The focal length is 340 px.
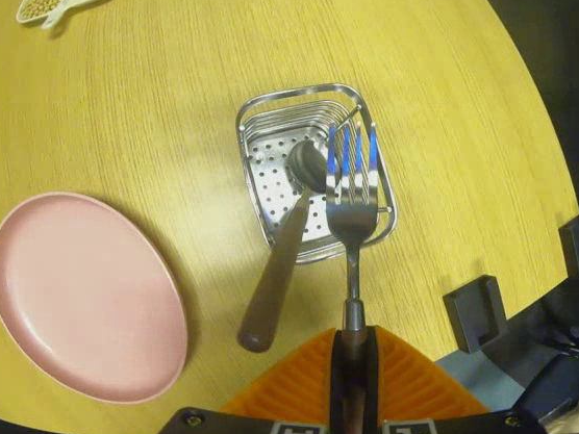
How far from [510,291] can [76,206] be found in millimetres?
414

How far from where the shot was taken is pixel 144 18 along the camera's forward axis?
273 mm

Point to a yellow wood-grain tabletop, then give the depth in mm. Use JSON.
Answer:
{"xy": [185, 62], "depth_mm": 275}

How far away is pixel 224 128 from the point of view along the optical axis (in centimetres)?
27.5

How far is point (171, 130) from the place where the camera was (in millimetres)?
271

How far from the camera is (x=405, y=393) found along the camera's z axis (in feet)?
0.284

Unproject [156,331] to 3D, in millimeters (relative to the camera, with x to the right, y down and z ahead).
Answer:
(-113, 106, 252)

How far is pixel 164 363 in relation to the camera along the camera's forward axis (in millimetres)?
247

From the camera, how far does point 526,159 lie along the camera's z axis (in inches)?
11.93

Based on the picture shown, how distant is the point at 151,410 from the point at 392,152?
14.12 inches

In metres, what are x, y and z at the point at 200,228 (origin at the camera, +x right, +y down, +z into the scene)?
(-0.072, 0.011, 0.269)

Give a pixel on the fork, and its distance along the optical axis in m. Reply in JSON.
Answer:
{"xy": [352, 196], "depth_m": 0.159}

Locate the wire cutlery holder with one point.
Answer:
[269, 124]

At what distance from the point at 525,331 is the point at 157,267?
1.297 metres

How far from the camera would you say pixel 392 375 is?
0.100 meters

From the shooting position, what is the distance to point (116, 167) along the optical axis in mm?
264

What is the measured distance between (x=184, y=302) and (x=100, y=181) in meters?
0.135

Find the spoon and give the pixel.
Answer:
[284, 249]

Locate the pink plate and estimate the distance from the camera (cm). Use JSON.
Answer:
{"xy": [86, 296], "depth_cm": 25.0}

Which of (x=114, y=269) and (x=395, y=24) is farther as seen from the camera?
(x=395, y=24)

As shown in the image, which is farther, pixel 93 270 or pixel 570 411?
pixel 570 411
